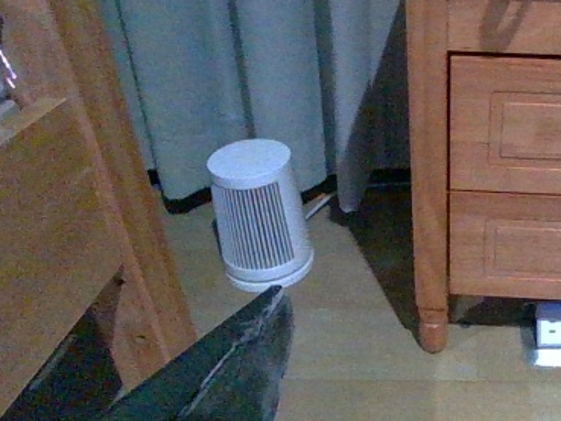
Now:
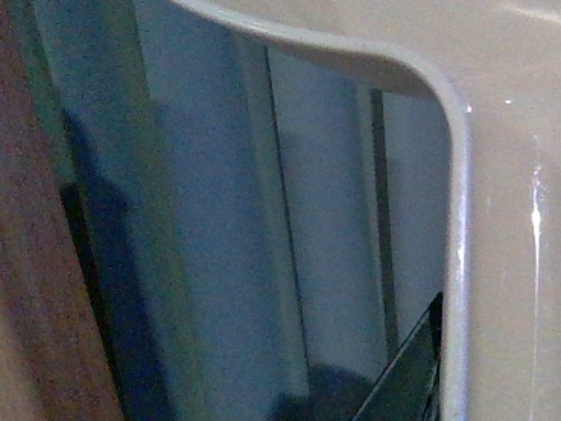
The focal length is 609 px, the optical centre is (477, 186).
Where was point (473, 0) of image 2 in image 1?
out of view
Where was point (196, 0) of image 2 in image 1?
out of view
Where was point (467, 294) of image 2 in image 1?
moved
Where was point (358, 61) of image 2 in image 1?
moved
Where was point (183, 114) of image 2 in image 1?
out of view
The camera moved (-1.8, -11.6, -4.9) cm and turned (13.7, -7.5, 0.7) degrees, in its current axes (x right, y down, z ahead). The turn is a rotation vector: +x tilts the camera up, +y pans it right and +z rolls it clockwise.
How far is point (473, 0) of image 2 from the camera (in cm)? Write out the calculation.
Same point in image 1: out of view, so can't triangulate
Estimated depth ≈ 16.8 cm
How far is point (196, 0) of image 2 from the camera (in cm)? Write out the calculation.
Same point in image 1: out of view, so can't triangulate
Estimated depth ≈ 10.4 cm
